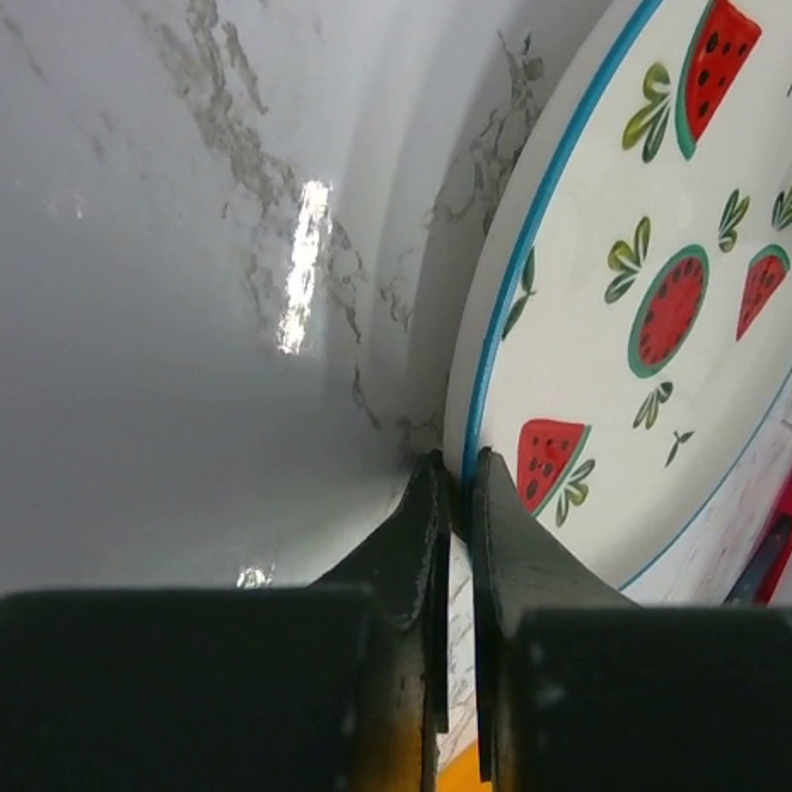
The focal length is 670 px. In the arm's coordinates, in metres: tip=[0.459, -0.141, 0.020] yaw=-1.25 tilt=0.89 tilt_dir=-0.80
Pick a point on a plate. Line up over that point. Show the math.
Plate: at (658, 270)
Spot straight below the gripper: (437, 453)
Gap right in the picture ~ 0.072 m
Gap up in the picture ~ 0.027 m
Picture right, in the arm's axes = (cos(yaw), sin(yaw)) = (cos(-1.25), sin(-1.25)) = (0.315, -0.949)
Picture up, in the arm's axes = (-sin(yaw), cos(yaw)) = (0.949, 0.315)
Move = gap right * picture right + gap up * picture up = 0.072 * (0.315, -0.949) + 0.027 * (0.949, 0.315) = (0.048, -0.060) m
New position = tip + move = (0.459, -0.141) + (0.048, -0.060) = (0.507, -0.201) m
Length of the move = sqrt(0.048**2 + (-0.060)**2) = 0.077 m
Lined up before moving (within 0.02 m)? 0.077 >= 0.02, so no
